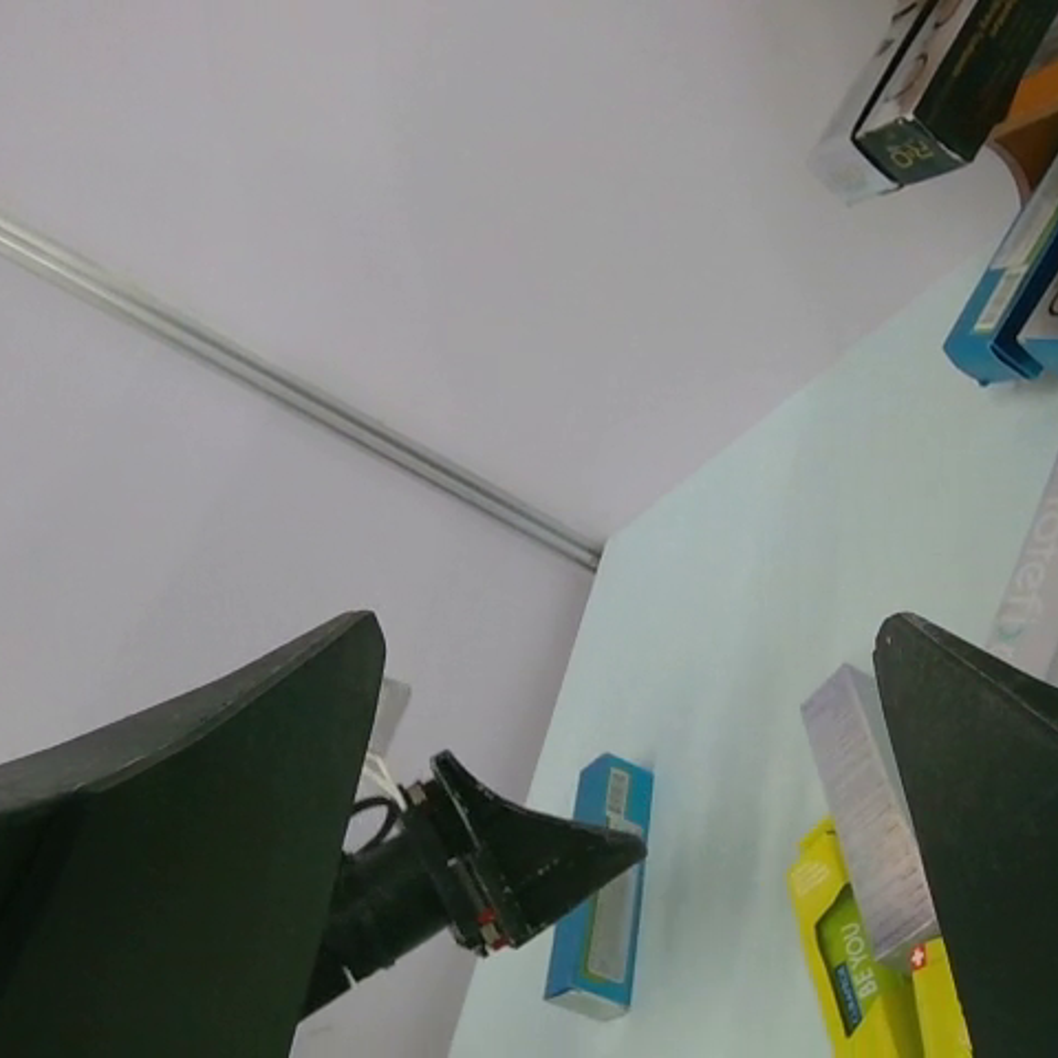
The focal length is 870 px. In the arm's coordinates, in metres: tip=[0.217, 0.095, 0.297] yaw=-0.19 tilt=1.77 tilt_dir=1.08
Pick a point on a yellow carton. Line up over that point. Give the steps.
Yellow carton: at (867, 1001)
Where the gripper would land: right of the image
Offset right in the image ≈ -0.180 m
Offset up in the image ≈ 0.106 m
Image right, in the arm's axes = (cos(yaw), sin(yaw)) = (cos(-0.19), sin(-0.19)) = (0.982, -0.189)
Image up, in the arm's axes = (-sin(yaw), cos(yaw)) = (0.189, 0.982)
Move = offset right × image right + offset up × image up = -0.180 × (0.982, -0.189) + 0.106 × (0.189, 0.982) = (-0.157, 0.138) m
Goal = tip + move = (0.217, 0.095) + (-0.157, 0.138) = (0.060, 0.233) m
Length of the move = √((-0.157)² + 0.138²) = 0.209 m
Lined up already (within 0.02 m)? 0.209 ≥ 0.02, so no
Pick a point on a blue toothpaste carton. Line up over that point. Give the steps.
Blue toothpaste carton: at (984, 342)
Where the gripper would land: right of the image
Offset right in the image ≈ 0.058 m, after correcting for the viewing angle (in raw pixels, the point is left of the landing spot)
Offset up in the image ≈ 0.370 m
Image right, in the arm's axes = (cos(yaw), sin(yaw)) = (cos(-0.19), sin(-0.19)) = (0.982, -0.189)
Image up, in the arm's axes = (-sin(yaw), cos(yaw)) = (0.189, 0.982)
Move = offset right × image right + offset up × image up = 0.058 × (0.982, -0.189) + 0.370 × (0.189, 0.982) = (0.127, 0.352) m
Goal = tip + move = (0.217, 0.095) + (0.127, 0.352) = (0.344, 0.447) m
Length of the move = √(0.127² + 0.352²) = 0.374 m
Lined up already (within 0.02 m)? 0.374 ≥ 0.02, so no
